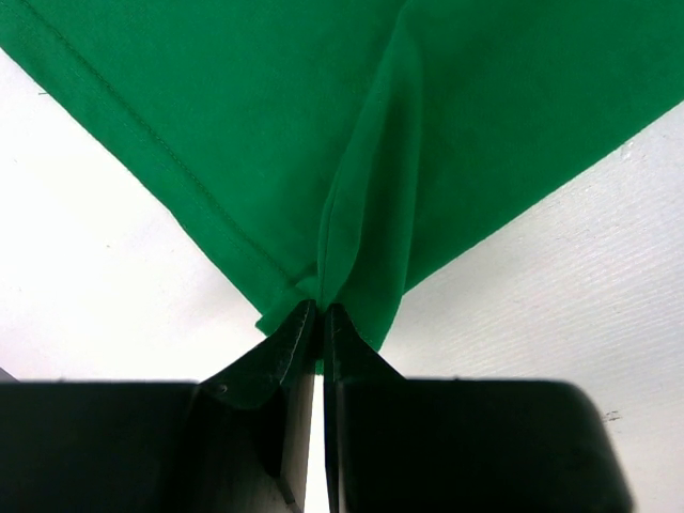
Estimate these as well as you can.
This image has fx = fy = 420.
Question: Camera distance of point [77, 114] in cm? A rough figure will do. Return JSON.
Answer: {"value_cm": 16}

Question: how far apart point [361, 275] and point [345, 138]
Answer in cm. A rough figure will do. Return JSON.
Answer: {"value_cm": 5}

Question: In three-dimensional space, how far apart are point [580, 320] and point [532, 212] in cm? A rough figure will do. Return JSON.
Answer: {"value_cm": 5}

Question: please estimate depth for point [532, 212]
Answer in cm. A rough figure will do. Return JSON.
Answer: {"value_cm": 15}

